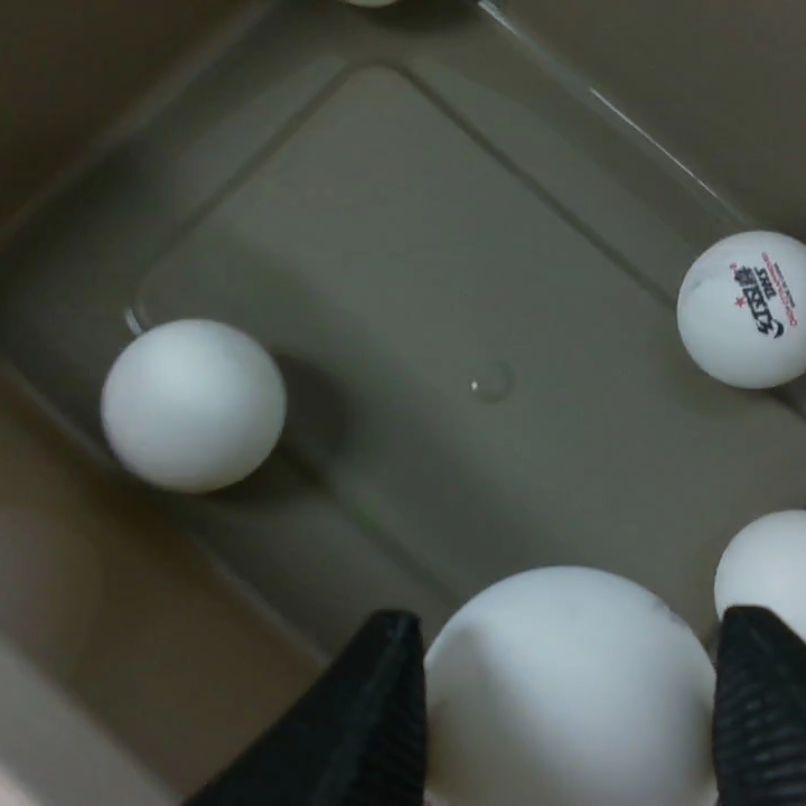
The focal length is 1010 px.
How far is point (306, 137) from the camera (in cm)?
27.8
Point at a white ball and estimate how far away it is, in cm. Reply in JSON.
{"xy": [196, 401], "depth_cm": 22.6}
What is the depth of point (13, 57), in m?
0.235
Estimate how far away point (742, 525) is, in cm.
27.2
